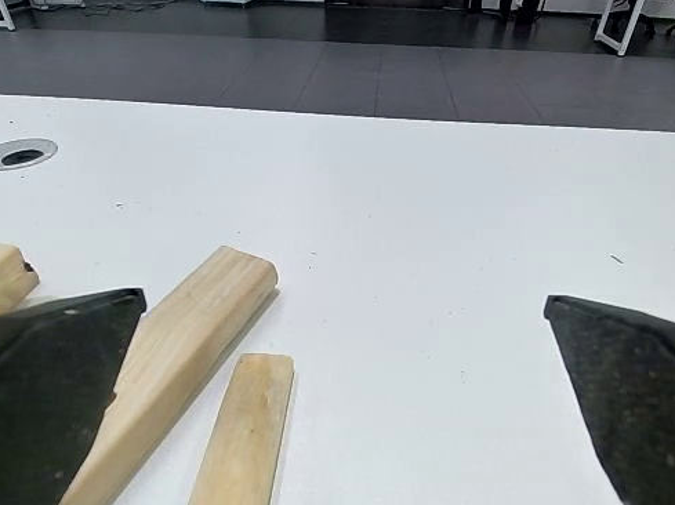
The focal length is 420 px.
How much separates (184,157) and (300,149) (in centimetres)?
9.6

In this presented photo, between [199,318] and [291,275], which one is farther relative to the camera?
[291,275]

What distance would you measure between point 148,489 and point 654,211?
1.143 feet

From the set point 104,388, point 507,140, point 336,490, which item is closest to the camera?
point 104,388

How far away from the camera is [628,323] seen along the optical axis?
70 millimetres

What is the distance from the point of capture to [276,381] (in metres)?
0.17

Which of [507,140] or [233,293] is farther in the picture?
[507,140]

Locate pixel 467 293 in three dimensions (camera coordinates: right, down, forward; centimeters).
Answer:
(7.2, 2.3, 22.8)

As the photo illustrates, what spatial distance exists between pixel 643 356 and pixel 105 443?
0.499 feet

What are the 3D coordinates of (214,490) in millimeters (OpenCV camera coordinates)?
(-40, 78, 135)

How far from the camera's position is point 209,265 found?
8.42 inches

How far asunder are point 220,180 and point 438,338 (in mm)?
212

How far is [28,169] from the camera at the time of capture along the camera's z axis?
33.8cm

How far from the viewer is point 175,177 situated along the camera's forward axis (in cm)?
33.1

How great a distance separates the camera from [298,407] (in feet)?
0.56

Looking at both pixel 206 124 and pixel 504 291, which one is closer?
pixel 504 291

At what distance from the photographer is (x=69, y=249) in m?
0.26

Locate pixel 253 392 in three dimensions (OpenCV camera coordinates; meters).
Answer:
(-0.034, 0.056, 0.165)

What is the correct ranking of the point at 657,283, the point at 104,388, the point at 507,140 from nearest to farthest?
the point at 104,388, the point at 657,283, the point at 507,140

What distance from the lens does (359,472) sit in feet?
0.49

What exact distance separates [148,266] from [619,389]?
23.4cm

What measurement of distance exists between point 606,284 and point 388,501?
0.18m

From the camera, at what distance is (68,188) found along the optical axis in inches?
12.43
